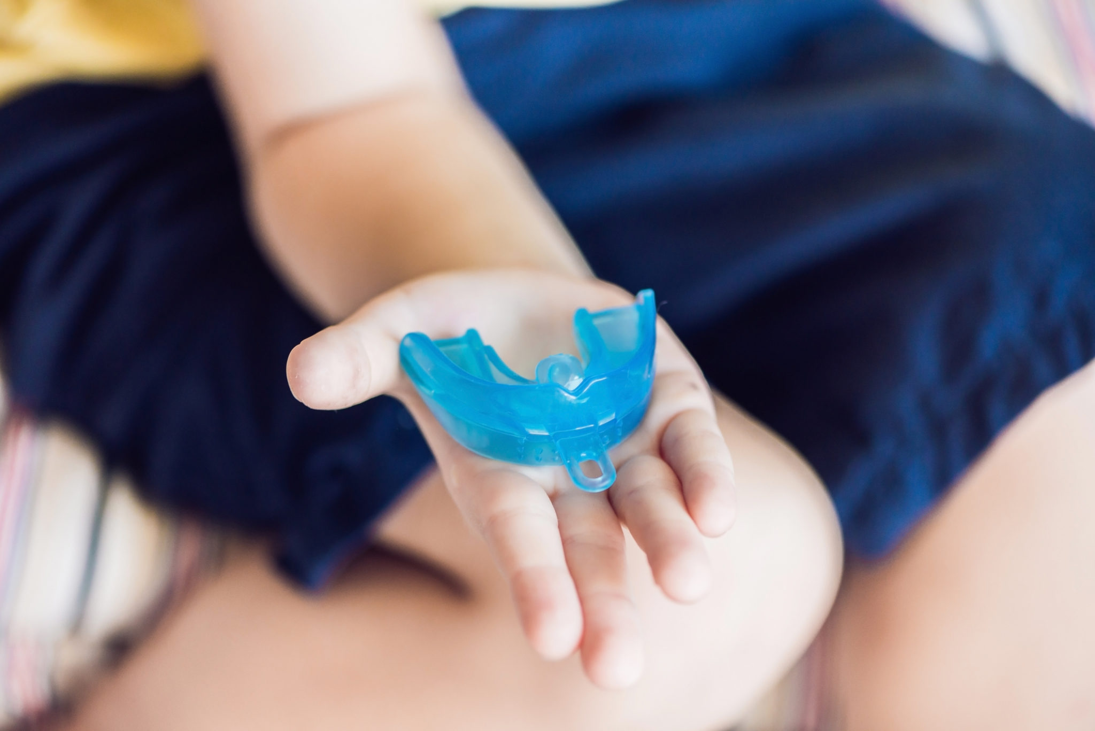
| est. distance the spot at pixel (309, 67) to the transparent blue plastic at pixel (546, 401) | 16.0 centimetres |
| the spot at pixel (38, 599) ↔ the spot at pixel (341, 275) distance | 13.6 centimetres |
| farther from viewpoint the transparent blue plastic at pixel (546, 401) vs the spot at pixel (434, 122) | The spot at pixel (434, 122) |
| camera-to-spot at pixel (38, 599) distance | 37.8 centimetres |
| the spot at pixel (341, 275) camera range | 36.6 centimetres |
